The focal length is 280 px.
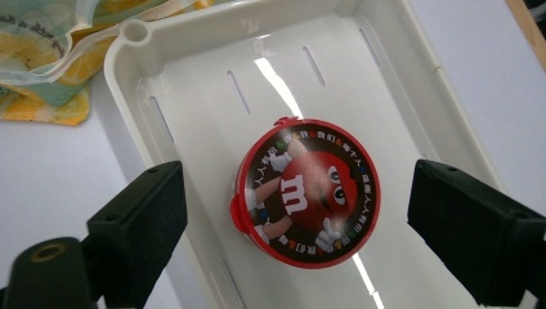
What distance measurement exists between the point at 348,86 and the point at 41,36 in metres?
0.195

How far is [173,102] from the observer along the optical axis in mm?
187

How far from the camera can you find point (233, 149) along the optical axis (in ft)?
0.627

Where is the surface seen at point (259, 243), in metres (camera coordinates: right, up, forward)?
(-0.005, -0.036, 0.112)

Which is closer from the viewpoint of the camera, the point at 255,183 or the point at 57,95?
the point at 255,183

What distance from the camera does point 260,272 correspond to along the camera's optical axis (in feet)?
0.593

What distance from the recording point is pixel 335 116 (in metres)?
0.212

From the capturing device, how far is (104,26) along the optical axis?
0.149m

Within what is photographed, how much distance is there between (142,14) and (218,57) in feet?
0.183

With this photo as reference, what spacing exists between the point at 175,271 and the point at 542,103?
1.165ft

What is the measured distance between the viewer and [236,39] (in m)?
0.200

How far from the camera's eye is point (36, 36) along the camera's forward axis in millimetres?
144

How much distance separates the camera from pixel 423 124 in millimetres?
223

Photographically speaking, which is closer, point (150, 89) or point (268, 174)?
point (268, 174)

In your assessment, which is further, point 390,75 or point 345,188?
point 390,75

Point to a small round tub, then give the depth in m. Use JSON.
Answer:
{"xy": [307, 193], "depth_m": 0.117}

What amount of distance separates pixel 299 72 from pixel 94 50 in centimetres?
13.3

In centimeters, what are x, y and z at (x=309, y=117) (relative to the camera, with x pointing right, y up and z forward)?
(2.8, 2.8, 20.7)
